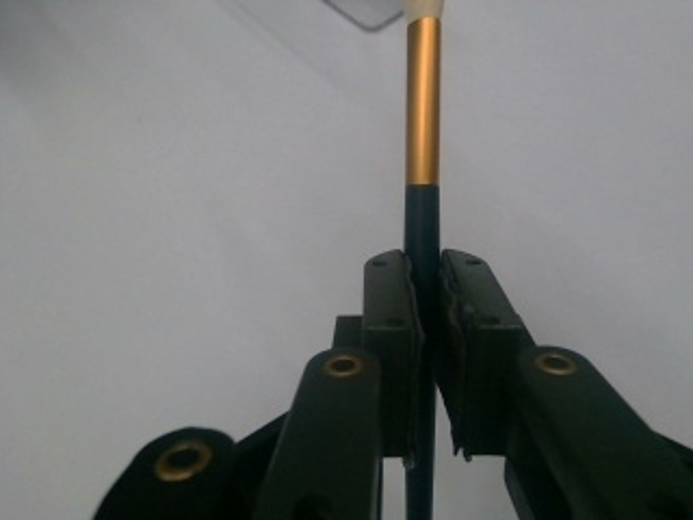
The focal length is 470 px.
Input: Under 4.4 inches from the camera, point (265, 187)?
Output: no
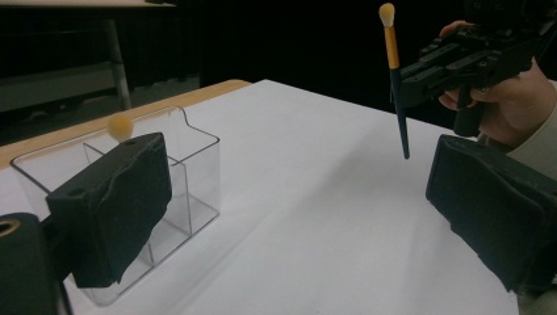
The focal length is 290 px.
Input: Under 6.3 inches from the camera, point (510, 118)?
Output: no
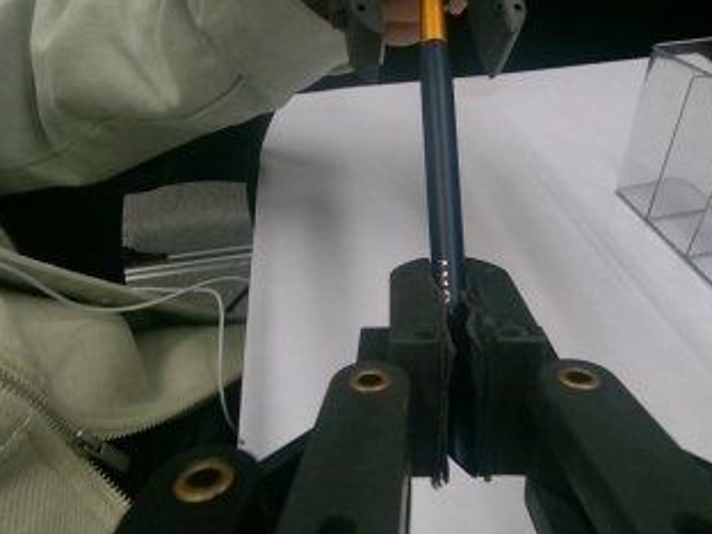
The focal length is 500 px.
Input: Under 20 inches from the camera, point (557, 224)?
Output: yes
